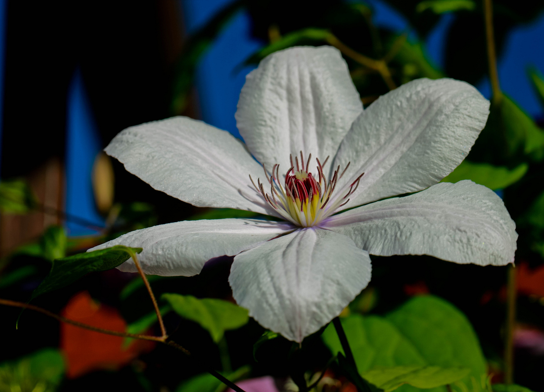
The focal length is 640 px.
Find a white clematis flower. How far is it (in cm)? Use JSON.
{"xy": [319, 187], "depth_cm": 21.9}
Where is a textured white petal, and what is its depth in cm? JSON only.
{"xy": [194, 243], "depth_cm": 18.9}
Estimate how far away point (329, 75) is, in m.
0.239
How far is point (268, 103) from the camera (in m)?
0.238
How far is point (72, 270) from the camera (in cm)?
17.3
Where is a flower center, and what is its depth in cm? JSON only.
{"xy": [303, 191], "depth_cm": 21.3}
